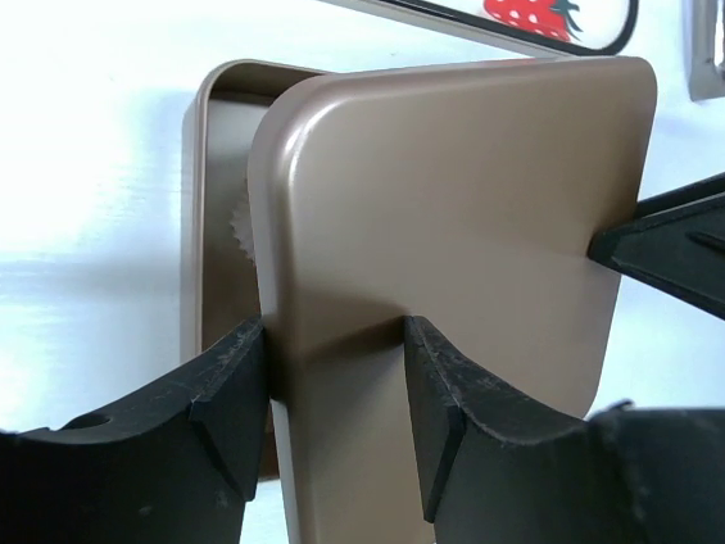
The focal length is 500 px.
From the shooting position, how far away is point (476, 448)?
0.065 m

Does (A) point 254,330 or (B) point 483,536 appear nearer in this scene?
(B) point 483,536

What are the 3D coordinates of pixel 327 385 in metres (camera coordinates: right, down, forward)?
(-0.009, 0.030, 0.131)

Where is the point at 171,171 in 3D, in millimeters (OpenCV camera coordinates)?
(-95, -50, 247)

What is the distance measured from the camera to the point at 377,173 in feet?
0.398

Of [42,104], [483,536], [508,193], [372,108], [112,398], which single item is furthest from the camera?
[112,398]

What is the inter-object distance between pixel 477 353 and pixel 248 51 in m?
0.194

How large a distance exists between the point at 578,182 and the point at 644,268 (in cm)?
4.6

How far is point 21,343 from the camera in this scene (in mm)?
225

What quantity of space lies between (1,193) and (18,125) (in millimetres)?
31

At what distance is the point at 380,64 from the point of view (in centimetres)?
29.2

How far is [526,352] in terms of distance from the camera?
195mm

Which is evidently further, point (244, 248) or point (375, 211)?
point (244, 248)

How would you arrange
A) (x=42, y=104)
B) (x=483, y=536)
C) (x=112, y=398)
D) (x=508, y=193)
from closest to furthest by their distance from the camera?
(x=483, y=536) → (x=508, y=193) → (x=42, y=104) → (x=112, y=398)

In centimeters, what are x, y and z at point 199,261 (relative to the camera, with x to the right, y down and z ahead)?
(-8.2, -0.6, 25.3)

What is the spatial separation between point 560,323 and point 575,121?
0.083m

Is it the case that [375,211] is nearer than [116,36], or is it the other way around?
[375,211]

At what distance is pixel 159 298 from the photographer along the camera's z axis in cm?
25.0

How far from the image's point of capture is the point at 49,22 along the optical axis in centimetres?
22.1

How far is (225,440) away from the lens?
0.096m

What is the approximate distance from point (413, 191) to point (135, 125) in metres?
0.171

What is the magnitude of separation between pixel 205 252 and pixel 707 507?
0.818 ft

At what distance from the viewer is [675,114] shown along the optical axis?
41.0cm
